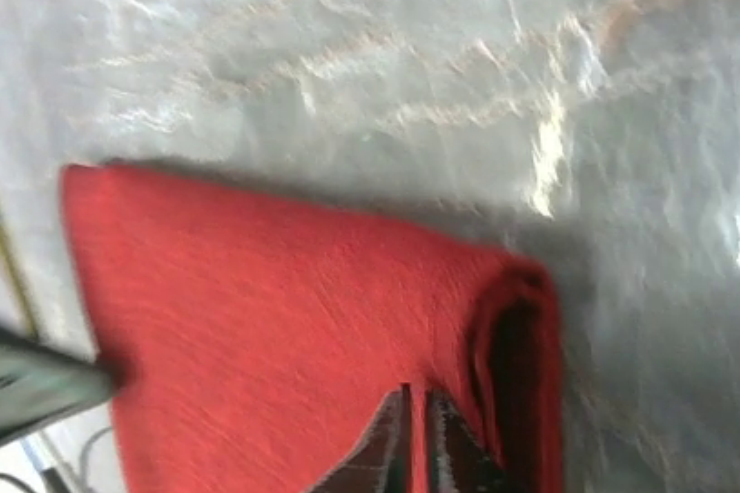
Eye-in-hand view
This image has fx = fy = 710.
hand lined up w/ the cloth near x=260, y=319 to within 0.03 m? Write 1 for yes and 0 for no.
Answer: 0
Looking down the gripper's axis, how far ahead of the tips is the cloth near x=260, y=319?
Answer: Around 0.051 m
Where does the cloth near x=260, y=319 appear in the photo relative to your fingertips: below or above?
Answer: Above
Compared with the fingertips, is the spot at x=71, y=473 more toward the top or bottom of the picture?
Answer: Bottom
